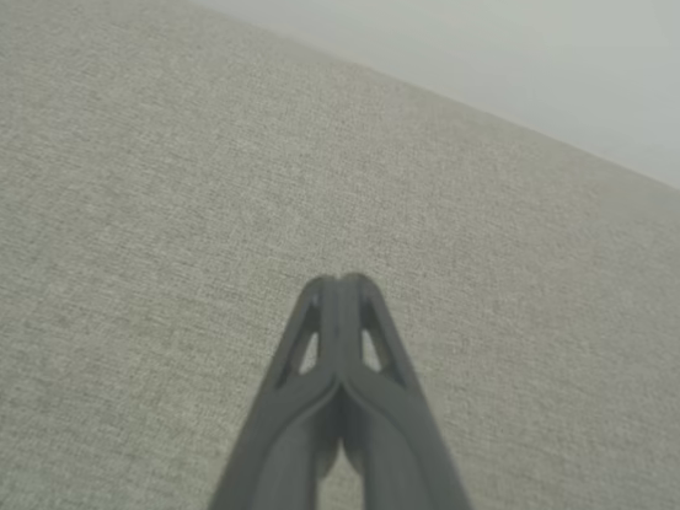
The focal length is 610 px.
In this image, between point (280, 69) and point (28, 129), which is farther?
point (280, 69)

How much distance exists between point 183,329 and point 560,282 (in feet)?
0.626

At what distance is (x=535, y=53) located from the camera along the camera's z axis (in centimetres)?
60.6

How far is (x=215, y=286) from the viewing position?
9.18 inches

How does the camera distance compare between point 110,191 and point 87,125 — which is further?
point 87,125

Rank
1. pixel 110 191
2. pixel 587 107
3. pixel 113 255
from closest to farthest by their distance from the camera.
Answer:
pixel 113 255
pixel 110 191
pixel 587 107

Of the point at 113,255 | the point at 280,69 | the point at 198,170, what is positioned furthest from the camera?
the point at 280,69

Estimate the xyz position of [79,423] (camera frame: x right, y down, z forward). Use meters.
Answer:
(-0.079, 0.051, 0.183)

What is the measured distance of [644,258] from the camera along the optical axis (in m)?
0.349

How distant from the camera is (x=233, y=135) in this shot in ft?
1.024

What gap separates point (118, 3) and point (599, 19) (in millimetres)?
445

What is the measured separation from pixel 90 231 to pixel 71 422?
81 mm

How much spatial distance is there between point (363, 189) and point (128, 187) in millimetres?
115

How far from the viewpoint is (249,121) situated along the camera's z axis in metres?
0.328

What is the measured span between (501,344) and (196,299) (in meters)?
0.130

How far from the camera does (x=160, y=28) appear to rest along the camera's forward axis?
1.275 ft

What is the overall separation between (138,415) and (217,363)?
32mm

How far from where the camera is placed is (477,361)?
0.247m

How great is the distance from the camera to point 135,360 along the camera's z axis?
0.663 ft

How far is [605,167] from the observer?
1.486 feet

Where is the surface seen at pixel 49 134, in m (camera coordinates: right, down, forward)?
(-0.129, -0.054, 0.268)

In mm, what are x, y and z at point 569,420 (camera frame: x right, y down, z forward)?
(93, 67, 239)

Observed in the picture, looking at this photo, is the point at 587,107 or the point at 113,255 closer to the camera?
the point at 113,255
